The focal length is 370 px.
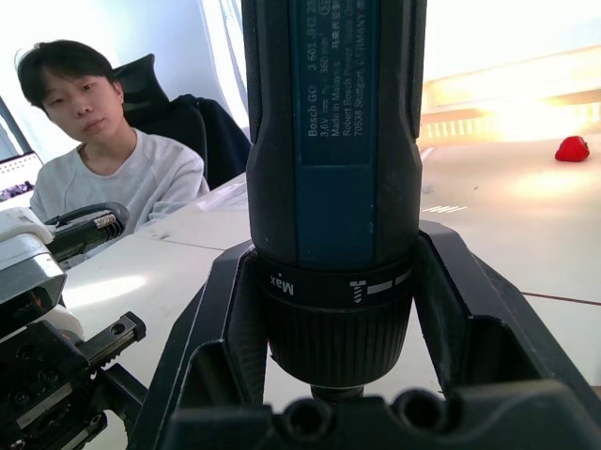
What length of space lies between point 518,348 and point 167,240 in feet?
1.92

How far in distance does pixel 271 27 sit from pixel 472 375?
6.9 cm

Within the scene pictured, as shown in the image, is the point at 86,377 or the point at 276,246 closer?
the point at 276,246

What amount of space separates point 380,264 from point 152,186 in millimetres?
929

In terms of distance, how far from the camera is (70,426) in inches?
5.87

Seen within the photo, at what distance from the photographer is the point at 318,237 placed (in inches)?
2.75

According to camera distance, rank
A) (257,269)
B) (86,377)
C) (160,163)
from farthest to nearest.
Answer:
1. (160,163)
2. (86,377)
3. (257,269)

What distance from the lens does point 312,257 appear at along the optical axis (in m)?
0.07

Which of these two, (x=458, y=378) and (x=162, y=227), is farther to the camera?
(x=162, y=227)

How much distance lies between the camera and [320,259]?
0.233 feet

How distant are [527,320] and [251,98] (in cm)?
6.3

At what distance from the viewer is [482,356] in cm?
6.2

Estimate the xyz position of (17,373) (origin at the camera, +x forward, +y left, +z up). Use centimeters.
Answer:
(13.2, 10.5, -5.6)

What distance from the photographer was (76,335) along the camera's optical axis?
0.559 ft

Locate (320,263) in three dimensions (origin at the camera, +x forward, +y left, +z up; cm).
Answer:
(7.1, -0.3, -0.8)

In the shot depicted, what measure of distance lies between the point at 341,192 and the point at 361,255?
0.043 feet

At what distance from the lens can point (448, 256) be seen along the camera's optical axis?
7.0cm

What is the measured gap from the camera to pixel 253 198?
7.5 cm

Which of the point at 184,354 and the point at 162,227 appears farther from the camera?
the point at 162,227

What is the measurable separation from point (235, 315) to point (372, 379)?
0.04 m

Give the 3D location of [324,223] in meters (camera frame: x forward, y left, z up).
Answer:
(0.069, -0.004, 0.000)

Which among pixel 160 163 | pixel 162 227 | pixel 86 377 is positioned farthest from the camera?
pixel 160 163

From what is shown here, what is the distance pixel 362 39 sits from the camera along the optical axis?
0.06 metres
